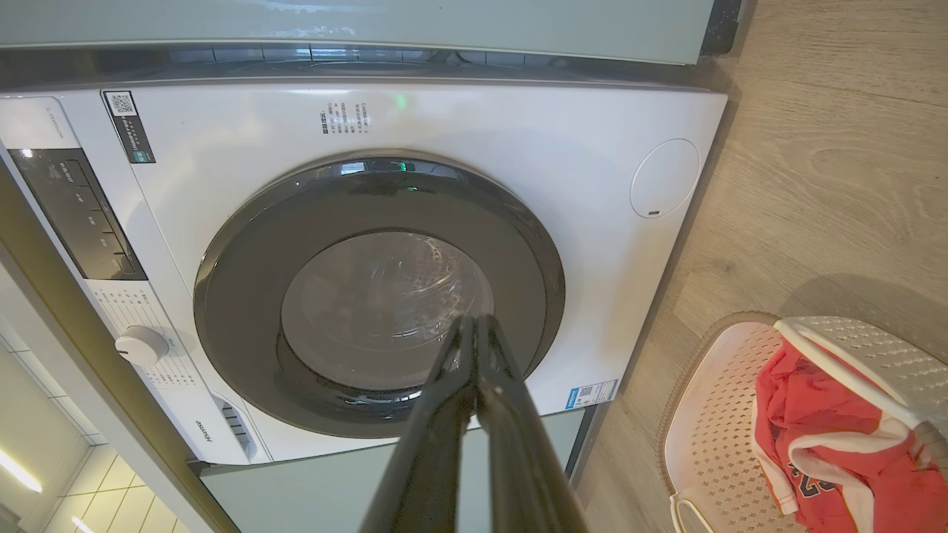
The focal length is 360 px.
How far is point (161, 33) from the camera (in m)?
0.33
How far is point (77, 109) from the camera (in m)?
0.35
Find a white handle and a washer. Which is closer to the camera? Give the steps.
White handle: at (679, 500), depth ≈ 44.0 cm
Washer: at (291, 212), depth ≈ 39.3 cm
Comparison: 39.3 < 44.0
Answer: washer
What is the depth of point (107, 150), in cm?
36.6
